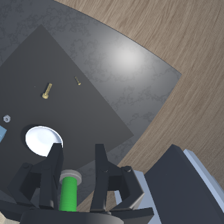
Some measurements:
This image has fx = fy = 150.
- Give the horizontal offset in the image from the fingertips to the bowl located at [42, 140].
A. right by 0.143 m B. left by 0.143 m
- B.
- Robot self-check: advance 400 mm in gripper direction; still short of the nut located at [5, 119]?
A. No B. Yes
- A.
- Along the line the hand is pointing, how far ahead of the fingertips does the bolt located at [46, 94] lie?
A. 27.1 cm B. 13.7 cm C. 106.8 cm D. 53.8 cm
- A.
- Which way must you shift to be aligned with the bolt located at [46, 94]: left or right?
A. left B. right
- A.
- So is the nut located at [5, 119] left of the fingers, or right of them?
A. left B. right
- A.
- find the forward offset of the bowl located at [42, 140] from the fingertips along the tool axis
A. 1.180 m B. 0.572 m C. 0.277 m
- C.
